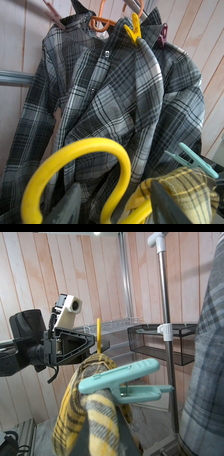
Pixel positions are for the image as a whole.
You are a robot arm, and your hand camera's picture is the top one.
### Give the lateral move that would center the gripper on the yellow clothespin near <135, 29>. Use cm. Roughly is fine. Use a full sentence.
The TCP must translate sideways to align with the yellow clothespin near <135, 29>, by 3 cm to the right.

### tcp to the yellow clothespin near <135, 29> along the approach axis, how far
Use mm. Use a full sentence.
In the pointing direction, the distance still to close between the jaws and the yellow clothespin near <135, 29> is 191 mm.

